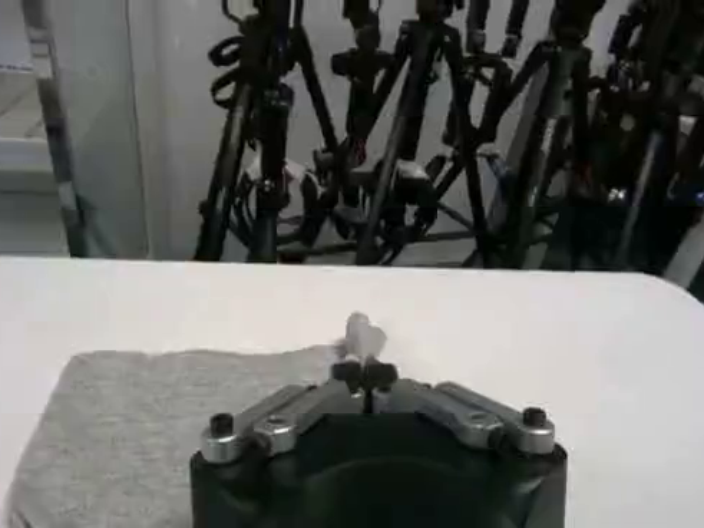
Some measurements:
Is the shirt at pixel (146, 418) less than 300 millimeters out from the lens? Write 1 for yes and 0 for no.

1

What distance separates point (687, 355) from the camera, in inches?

Approximately 10.2 inches.

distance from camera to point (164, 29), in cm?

105.3 centimeters or so.

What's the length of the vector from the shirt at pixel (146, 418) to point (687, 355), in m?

Around 0.277 meters, point to point.

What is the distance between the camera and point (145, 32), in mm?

The depth is 1033 millimeters.

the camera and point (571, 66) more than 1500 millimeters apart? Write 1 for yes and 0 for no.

0

